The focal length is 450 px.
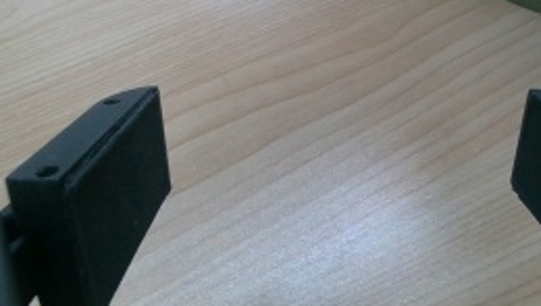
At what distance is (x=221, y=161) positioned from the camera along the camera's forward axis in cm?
17.7

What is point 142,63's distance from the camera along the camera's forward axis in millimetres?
209

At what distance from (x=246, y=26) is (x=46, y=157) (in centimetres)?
15.1

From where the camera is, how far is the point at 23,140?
19.5 centimetres

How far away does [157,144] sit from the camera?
0.102 metres

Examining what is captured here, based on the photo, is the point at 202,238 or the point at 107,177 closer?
the point at 107,177

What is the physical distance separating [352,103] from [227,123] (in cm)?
5.2

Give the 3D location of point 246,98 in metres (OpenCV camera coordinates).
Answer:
(-0.010, -0.023, 0.191)

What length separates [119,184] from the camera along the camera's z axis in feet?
0.281

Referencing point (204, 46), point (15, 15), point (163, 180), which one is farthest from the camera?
point (15, 15)

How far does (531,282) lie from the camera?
0.139m

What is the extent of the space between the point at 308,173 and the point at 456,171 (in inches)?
2.15

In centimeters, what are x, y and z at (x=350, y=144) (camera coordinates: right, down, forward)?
(3.1, -0.3, 17.3)

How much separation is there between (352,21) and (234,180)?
94 mm

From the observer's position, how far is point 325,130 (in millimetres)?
178

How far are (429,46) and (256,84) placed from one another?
3.08 inches

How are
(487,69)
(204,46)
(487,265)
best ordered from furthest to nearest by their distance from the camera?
1. (204,46)
2. (487,69)
3. (487,265)

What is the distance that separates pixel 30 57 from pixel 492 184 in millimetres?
209

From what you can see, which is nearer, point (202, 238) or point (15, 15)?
point (202, 238)

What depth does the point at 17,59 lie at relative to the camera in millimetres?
220

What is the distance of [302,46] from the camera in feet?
0.661

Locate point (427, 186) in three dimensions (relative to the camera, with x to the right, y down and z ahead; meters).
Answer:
(0.057, 0.012, 0.160)

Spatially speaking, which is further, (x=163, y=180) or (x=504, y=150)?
(x=504, y=150)
